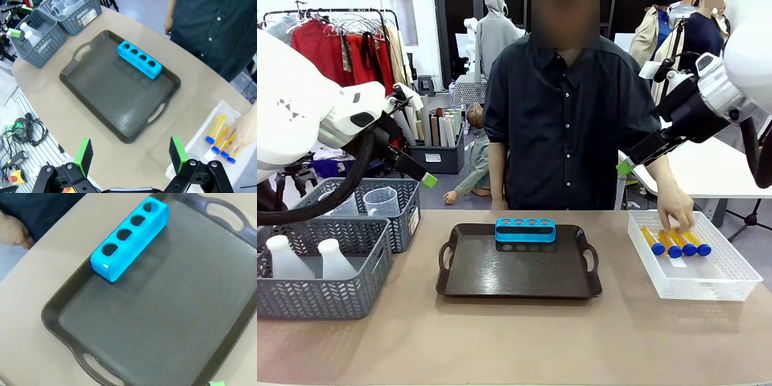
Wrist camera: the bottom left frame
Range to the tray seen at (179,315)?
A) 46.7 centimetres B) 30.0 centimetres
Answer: A
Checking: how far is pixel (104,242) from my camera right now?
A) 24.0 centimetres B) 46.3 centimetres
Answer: B
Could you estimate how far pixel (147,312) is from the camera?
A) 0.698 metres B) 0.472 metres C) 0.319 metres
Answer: B
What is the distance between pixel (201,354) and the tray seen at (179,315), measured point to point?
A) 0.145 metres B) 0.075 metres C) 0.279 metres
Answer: B
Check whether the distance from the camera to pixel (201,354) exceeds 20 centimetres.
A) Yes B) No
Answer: A
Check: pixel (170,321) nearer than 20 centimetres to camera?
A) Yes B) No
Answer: B
